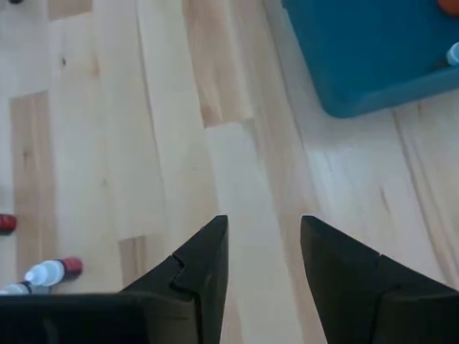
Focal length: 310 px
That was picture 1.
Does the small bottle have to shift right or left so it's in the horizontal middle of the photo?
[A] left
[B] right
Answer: [B]
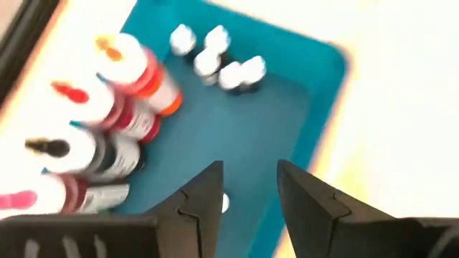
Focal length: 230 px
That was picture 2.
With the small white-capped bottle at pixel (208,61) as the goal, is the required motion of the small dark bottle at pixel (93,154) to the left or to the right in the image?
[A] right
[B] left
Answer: [A]
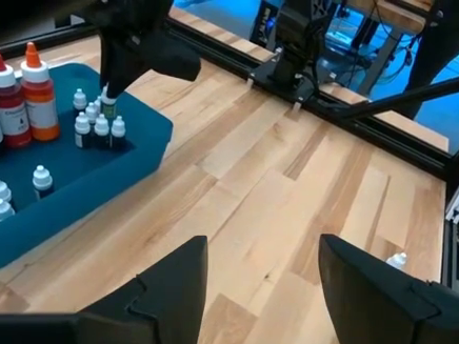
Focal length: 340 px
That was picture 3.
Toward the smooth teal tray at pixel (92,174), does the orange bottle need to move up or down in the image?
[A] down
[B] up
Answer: [A]
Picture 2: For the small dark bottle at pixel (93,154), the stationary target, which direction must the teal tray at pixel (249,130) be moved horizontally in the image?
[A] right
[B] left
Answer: [B]
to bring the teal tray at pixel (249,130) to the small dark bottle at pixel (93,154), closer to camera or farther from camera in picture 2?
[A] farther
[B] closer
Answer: [B]
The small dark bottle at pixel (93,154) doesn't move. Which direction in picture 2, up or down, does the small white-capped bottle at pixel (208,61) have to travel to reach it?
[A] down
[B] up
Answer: [A]
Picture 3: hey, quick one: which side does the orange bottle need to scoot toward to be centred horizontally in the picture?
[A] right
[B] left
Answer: [A]
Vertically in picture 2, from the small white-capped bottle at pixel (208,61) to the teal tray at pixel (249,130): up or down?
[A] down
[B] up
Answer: [A]
